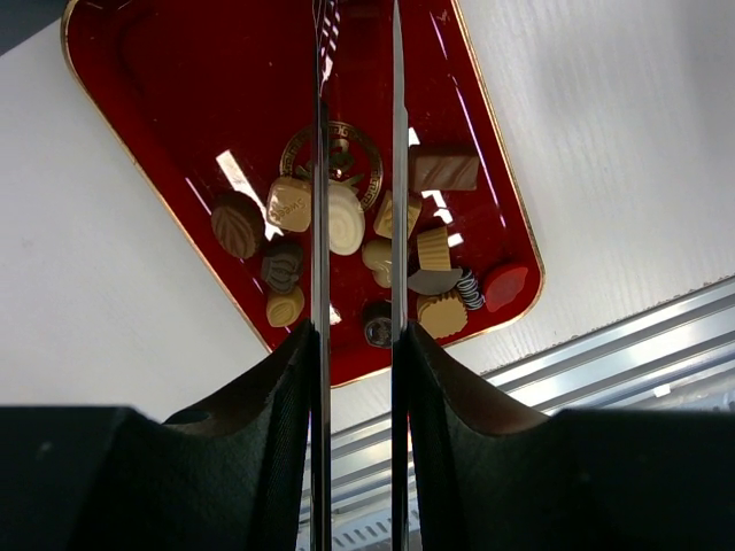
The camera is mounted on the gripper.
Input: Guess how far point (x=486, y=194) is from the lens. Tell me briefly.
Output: The distance from the camera to point (x=486, y=194) is 245 millimetres.
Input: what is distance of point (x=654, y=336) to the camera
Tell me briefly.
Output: Judging by eye, point (x=654, y=336) is 296 millimetres from the camera.
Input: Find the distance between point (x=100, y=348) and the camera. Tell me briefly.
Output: From the lens, point (x=100, y=348) is about 297 millimetres away.
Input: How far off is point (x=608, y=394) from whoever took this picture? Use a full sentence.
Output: From the viewpoint of this photo, point (x=608, y=394) is 319 millimetres away.
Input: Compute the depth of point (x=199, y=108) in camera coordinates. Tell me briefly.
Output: Looking through the camera, point (x=199, y=108) is about 225 millimetres away.
